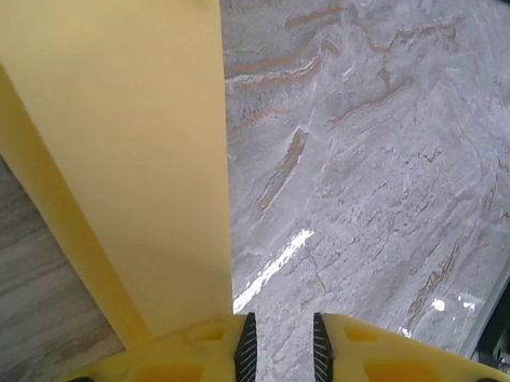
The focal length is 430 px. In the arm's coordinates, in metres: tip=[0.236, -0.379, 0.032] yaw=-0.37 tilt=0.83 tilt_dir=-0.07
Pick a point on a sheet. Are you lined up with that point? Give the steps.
Sheet: at (111, 101)
Where the gripper would land if it went straight down: (232, 307)
Error right in the picture ≈ -0.027 m
Error up in the picture ≈ 0.052 m
Picture right, in the arm's axes = (cos(yaw), sin(yaw)) = (cos(-0.37), sin(-0.37)) = (0.932, -0.362)
Picture up, in the arm's axes = (-sin(yaw), cos(yaw)) = (0.362, 0.932)
Move = error right × picture right + error up × picture up = -0.027 × (0.932, -0.362) + 0.052 × (0.362, 0.932) = (-0.006, 0.058) m
New position = tip + move = (0.236, -0.379) + (-0.006, 0.058) = (0.230, -0.321) m
Distance to move = √((-0.006)² + 0.058²) = 0.058 m
Lined up (within 0.02 m)? 0.058 ≥ 0.02, so no
